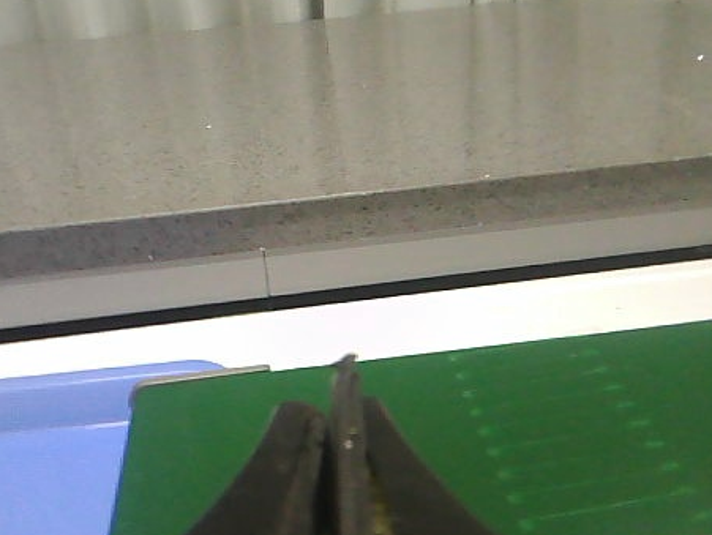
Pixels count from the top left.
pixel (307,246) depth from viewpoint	23 inches
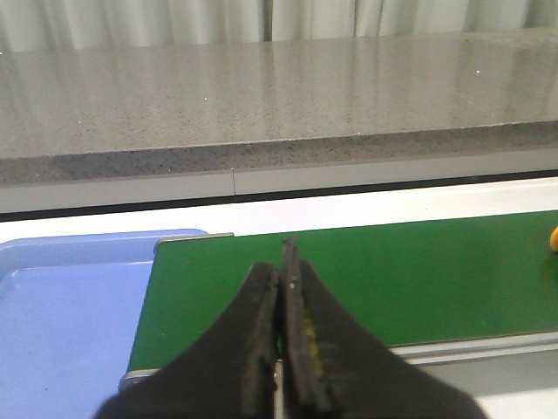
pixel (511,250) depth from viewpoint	16 inches
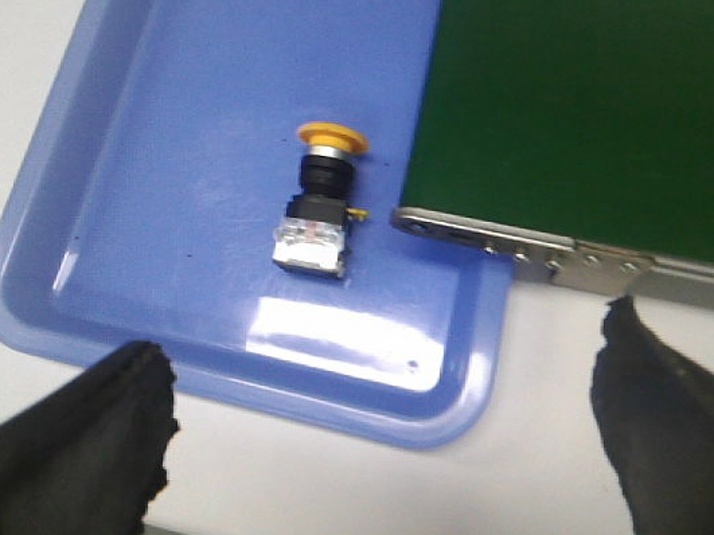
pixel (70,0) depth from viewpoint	16 inches
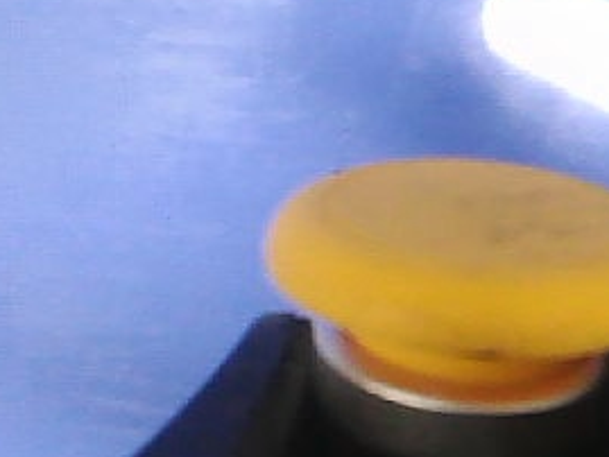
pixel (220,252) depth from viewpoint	8 inches
